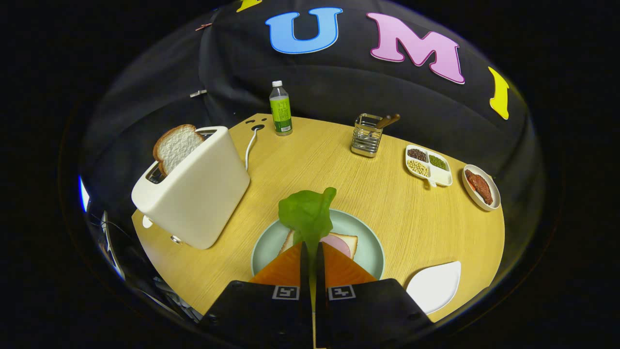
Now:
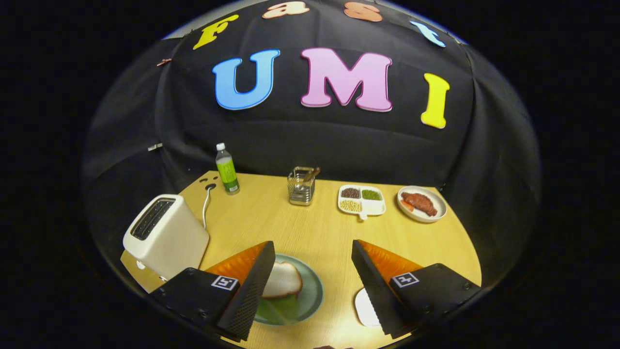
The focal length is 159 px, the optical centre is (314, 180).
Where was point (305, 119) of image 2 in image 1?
[374, 70]
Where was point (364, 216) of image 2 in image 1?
[433, 183]
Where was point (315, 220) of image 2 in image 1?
[380, 176]
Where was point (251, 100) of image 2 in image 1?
[313, 46]
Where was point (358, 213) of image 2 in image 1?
[426, 177]
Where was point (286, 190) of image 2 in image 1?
[346, 137]
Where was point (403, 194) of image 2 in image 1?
[466, 171]
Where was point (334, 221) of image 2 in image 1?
[400, 181]
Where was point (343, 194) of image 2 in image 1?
[410, 153]
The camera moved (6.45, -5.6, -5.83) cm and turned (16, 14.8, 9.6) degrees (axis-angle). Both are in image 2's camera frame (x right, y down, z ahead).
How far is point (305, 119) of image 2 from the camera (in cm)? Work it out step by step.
Same point in image 1: (374, 70)
Lens distortion: too large to triangulate
Depth: about 58.2 cm
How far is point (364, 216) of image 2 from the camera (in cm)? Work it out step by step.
Same point in image 1: (433, 183)
Lens distortion: too large to triangulate
Depth: about 43.2 cm
